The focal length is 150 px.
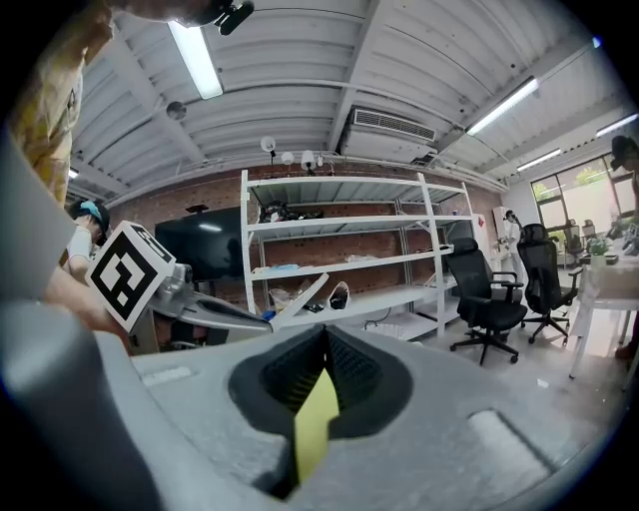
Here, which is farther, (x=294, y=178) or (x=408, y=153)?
(x=408, y=153)

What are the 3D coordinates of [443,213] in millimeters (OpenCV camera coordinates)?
(2262, -711, 2349)

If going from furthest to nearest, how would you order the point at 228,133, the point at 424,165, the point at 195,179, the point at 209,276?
the point at 424,165, the point at 195,179, the point at 228,133, the point at 209,276

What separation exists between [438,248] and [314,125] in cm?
225.7

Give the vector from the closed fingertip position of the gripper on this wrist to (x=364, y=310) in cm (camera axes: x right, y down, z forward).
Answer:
(40.5, 51.6, 124.6)

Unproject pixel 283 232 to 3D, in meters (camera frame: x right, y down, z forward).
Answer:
(-0.409, -0.195, 1.514)

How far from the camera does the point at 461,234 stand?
78.47 inches

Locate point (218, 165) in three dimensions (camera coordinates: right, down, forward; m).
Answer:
(-1.446, -1.187, 1.677)

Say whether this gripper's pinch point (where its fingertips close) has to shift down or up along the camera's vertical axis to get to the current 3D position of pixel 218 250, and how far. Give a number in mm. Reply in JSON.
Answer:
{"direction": "up", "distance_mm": 63}

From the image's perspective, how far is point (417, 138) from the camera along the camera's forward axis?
5.494 feet

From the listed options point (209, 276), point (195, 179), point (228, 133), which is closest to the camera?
point (209, 276)

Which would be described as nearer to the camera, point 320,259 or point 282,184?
point 282,184

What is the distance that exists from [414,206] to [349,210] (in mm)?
1197

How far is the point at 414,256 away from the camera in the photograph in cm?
148.9

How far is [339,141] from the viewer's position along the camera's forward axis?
1.95 m

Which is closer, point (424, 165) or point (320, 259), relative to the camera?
point (320, 259)

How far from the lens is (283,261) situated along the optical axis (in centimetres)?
188.8

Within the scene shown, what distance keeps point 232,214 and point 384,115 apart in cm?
207.6

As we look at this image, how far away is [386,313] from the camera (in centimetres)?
198.2

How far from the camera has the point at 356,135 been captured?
1.59 metres

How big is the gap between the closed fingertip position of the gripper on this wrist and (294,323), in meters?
1.27

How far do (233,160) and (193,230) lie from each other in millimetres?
1146

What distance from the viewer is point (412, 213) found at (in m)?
2.25

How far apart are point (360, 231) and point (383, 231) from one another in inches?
15.55

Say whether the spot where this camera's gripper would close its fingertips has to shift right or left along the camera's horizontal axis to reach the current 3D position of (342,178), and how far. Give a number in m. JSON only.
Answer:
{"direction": "right", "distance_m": 0.204}

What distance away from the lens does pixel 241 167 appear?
72.82 inches

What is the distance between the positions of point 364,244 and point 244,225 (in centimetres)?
153.7
